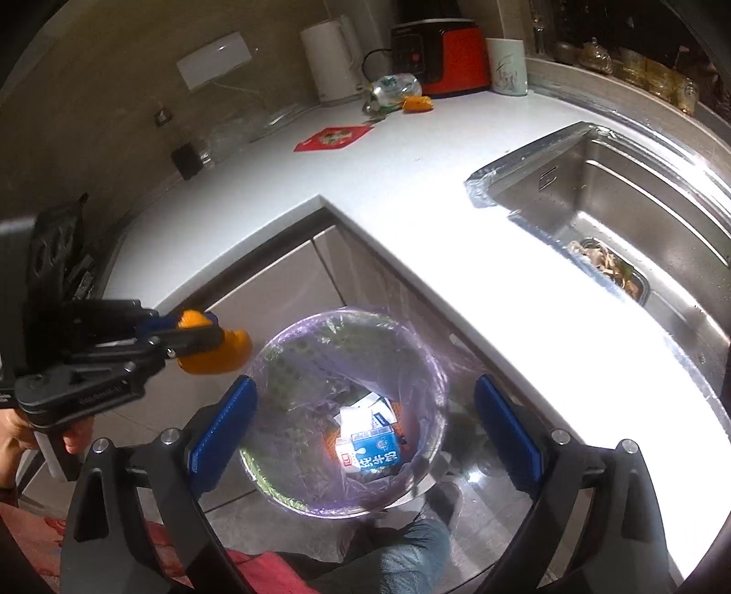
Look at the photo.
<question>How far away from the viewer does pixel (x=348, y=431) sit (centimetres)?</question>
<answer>48.2</answer>
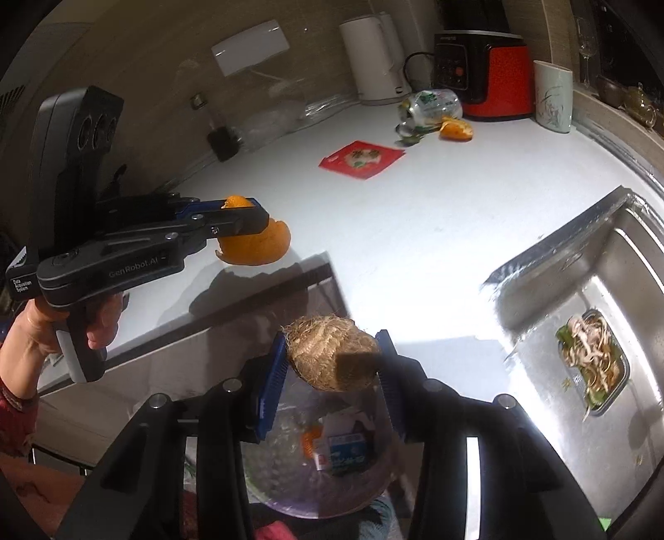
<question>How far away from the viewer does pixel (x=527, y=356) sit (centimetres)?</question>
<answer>14.1</answer>
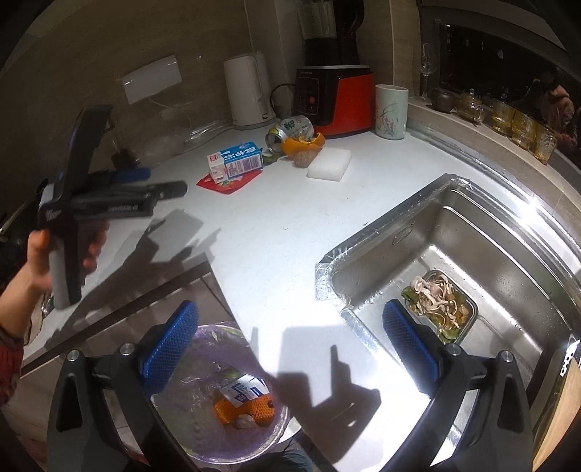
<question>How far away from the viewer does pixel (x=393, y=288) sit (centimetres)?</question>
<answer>42.6</answer>
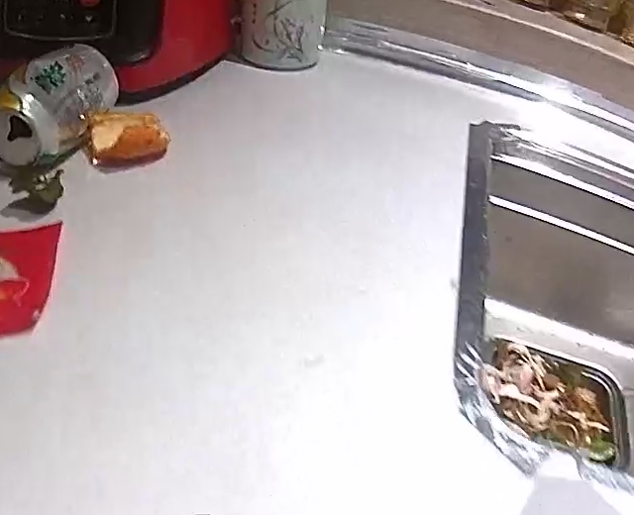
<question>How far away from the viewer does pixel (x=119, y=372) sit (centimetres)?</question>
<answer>27.0</answer>
